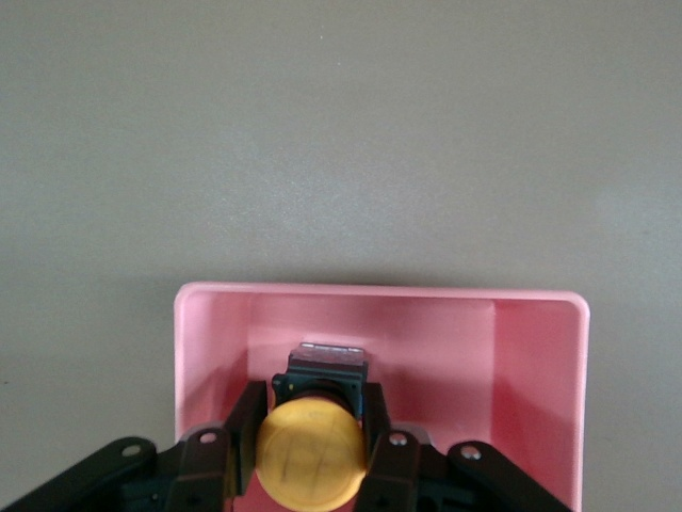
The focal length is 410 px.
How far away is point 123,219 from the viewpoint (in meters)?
0.214

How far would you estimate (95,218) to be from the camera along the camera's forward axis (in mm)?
215

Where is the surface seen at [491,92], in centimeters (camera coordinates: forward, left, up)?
(21.1, -7.6, 8.5)

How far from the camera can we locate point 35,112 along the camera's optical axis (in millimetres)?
214

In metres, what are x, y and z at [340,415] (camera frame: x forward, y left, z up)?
(0.136, 0.001, -0.052)

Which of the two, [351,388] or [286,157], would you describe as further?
[286,157]

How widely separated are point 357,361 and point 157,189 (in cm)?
13.5

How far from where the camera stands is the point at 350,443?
0.436 feet

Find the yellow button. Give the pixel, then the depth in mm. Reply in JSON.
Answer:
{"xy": [312, 458], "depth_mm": 132}

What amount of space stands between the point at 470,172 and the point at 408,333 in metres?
0.089

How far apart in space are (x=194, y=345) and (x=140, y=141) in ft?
0.396

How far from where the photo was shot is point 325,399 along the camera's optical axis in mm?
144

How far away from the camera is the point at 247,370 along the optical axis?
0.704 feet

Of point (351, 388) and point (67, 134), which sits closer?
point (351, 388)

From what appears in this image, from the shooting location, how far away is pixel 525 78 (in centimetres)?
21.1

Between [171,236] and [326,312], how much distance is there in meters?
0.090

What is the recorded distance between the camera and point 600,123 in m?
0.211

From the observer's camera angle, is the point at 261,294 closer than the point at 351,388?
No
